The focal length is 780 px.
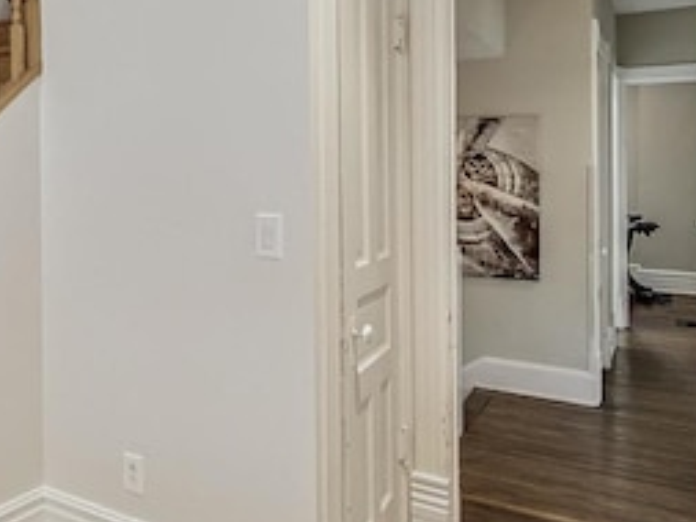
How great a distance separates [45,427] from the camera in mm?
2635

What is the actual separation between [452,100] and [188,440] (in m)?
1.48

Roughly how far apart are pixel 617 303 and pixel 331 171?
562cm

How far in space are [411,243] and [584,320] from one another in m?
2.47

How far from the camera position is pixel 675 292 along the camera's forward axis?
981 centimetres

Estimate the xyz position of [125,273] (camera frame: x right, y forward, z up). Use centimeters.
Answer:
(-72, 243, -4)

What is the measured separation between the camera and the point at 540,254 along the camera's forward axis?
5178mm

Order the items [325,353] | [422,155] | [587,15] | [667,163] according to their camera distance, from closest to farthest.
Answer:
[325,353] < [422,155] < [587,15] < [667,163]

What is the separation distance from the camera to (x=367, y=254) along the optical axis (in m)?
2.54

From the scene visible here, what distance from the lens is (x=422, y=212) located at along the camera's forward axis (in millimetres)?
2892

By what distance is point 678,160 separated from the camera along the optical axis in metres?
9.94

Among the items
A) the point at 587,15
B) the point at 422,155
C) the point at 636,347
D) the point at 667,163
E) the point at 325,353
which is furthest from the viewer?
the point at 667,163

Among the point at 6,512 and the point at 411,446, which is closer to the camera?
the point at 6,512

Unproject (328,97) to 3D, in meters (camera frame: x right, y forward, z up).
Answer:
(-0.07, 2.18, 0.45)

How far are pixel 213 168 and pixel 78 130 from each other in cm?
57

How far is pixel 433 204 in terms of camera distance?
2.89m

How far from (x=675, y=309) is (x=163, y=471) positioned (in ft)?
24.5

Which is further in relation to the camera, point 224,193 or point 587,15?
point 587,15

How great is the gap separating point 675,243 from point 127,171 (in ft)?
28.2

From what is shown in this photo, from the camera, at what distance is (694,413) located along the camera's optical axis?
5.09m

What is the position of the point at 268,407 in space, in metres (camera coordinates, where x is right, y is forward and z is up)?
(-0.24, 2.27, -0.42)

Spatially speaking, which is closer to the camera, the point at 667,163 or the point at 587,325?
the point at 587,325

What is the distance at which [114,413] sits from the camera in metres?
2.50
